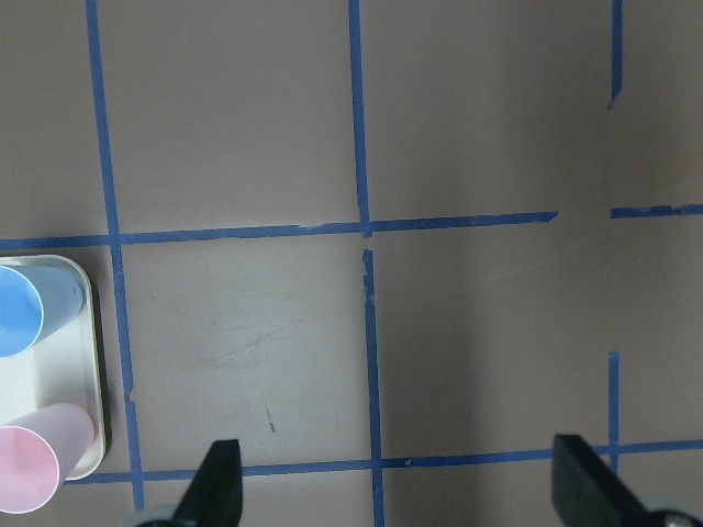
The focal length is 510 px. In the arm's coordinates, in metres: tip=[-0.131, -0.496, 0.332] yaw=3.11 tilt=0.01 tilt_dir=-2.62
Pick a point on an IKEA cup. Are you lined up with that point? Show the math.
IKEA cup: pixel (40, 296)
Spot straight below the gripper: (363, 290)
Gap right in the picture ≈ -0.260 m
Gap up in the picture ≈ 0.011 m
Picture right, in the arm's axes = (cos(yaw), sin(yaw)) = (cos(3.11), sin(3.11)) = (-1.000, 0.032)
Picture up, in the arm's axes = (-sin(yaw), cos(yaw)) = (-0.032, -1.000)
Move = gap right × picture right + gap up × picture up = -0.260 × (-1.000, 0.032) + 0.011 × (-0.032, -1.000) = (0.260, -0.019) m
Target = tip + move = (-0.131, -0.496) + (0.260, -0.019) = (0.129, -0.515) m
Length of the move = √(0.260² + (-0.019)²) = 0.261 m
Lined up (within 0.02 m)? 0.261 ≥ 0.02, so no
